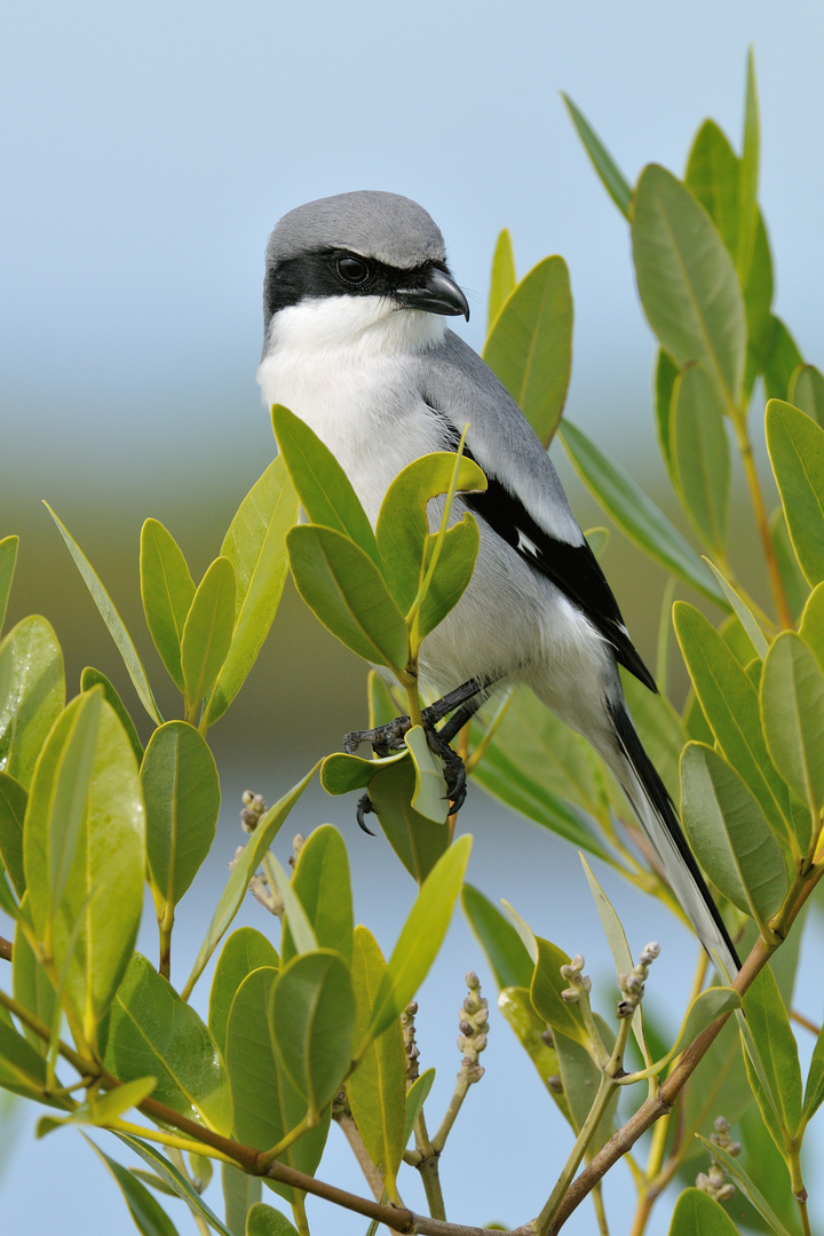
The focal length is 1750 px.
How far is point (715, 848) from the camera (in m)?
0.39
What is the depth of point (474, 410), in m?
0.61
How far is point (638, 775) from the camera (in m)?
0.62
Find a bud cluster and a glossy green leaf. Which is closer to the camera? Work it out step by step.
Bud cluster: at (473, 1029), depth ≈ 42.4 cm
Glossy green leaf: at (87, 854), depth ≈ 35.8 cm
Depths: 35.8 < 42.4
Closer to the camera: glossy green leaf
